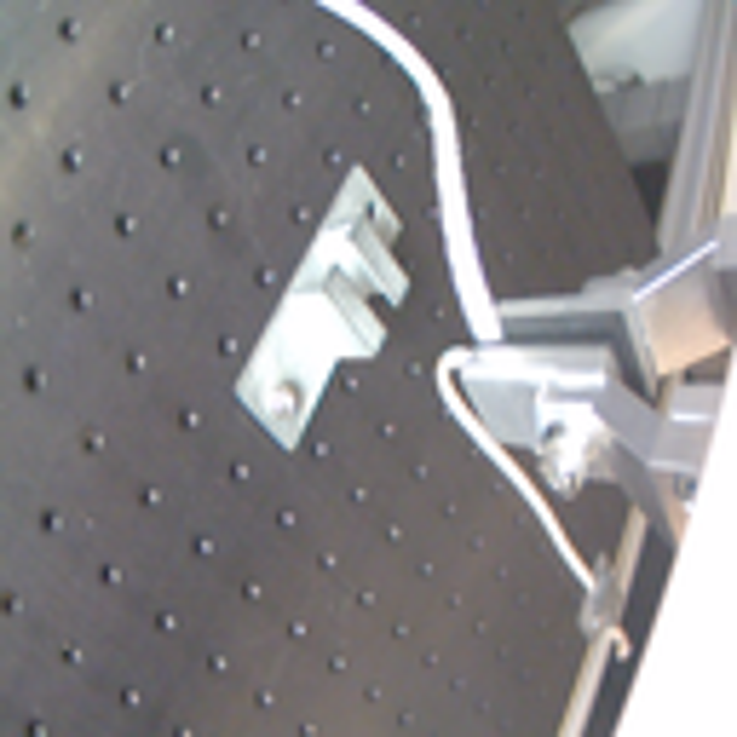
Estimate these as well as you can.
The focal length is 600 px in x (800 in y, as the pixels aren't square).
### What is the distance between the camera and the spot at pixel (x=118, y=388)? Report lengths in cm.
19.1 centimetres

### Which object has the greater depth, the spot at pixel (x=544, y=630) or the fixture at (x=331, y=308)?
The spot at pixel (x=544, y=630)

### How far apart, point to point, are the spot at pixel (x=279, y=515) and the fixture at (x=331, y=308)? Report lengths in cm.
6.6 centimetres

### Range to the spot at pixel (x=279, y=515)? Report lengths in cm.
23.2 centimetres

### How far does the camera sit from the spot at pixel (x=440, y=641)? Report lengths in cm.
28.2 centimetres

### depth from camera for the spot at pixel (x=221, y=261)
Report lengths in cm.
21.4 centimetres

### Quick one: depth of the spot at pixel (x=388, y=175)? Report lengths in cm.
26.0 centimetres

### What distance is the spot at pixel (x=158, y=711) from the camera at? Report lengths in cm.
19.8 centimetres

